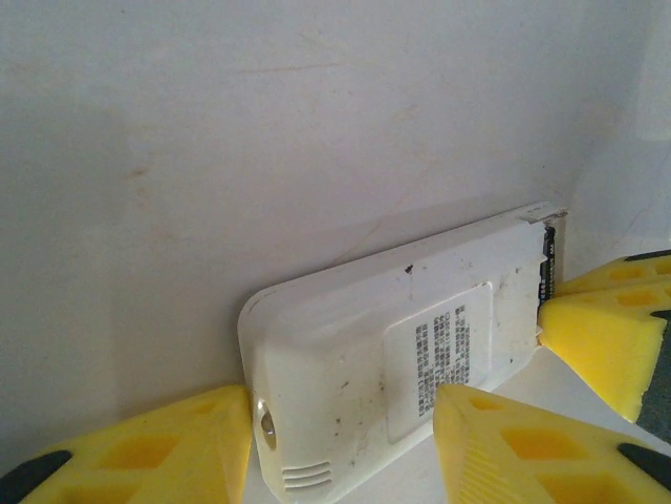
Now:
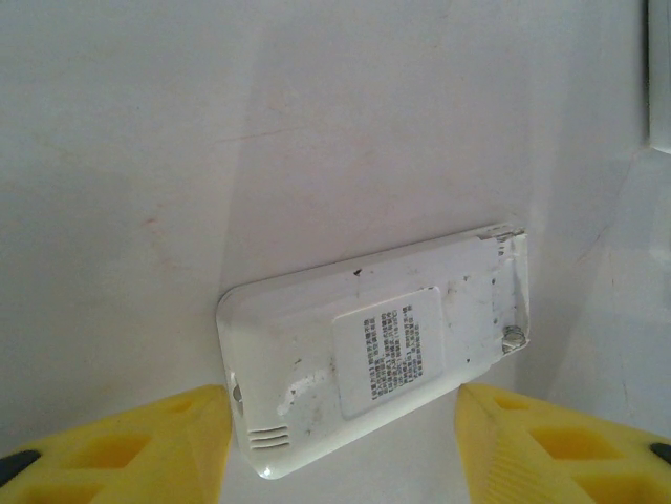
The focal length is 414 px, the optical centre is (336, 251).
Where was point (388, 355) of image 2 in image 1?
[438, 364]
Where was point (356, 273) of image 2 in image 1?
[408, 270]
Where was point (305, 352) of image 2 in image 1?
[353, 372]
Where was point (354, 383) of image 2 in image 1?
[403, 401]
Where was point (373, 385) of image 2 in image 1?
[421, 401]
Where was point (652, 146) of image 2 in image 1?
out of view
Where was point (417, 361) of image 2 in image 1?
[465, 368]
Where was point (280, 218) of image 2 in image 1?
[314, 200]
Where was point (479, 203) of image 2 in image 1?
[522, 179]
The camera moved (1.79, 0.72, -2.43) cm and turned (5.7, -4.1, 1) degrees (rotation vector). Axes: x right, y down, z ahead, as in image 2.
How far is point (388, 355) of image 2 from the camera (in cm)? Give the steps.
Match in image 1: (438, 364)
Lens distortion: small
With the camera's turn undone = (438, 364) rotated by (-5.7, 4.1, -1) degrees = (477, 410)
Parallax in x = 477 - 388 = 89 px
Pixels from centre = 477 - 336 = 141 px
Depth = (focal length · move right - pixels from centre · move ahead) / parallax = (414 · 1.79 - 141 · (-2.43)) / 89 = (741.06 - (-342.63)) / 89 = 1083.69 / 89 = 12.2 cm
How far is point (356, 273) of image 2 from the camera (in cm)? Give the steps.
Match in image 1: (408, 270)
Lens distortion: small
With the camera's turn undone = (408, 270) rotated by (-5.7, 4.1, -1) degrees = (441, 311)
Parallax in x = 441 - 356 = 85 px
Pixels from centre = 441 - 336 = 105 px
Depth = (focal length · move right - pixels from centre · move ahead) / parallax = (414 · 1.79 - 105 · (-2.43)) / 85 = (741.06 - (-255.15)) / 85 = 996.21 / 85 = 11.7 cm
